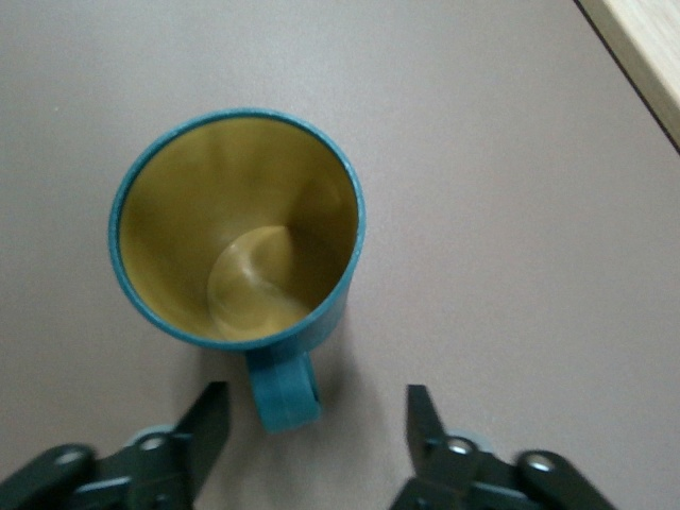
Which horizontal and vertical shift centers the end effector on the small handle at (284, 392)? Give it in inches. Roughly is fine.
Left 0 inches, then up 1 inch
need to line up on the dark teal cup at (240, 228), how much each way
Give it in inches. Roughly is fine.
Left 2 inches, then up 3 inches
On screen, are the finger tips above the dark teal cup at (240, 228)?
No
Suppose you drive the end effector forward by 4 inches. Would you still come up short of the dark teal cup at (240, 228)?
No
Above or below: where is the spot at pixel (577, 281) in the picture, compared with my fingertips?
Above
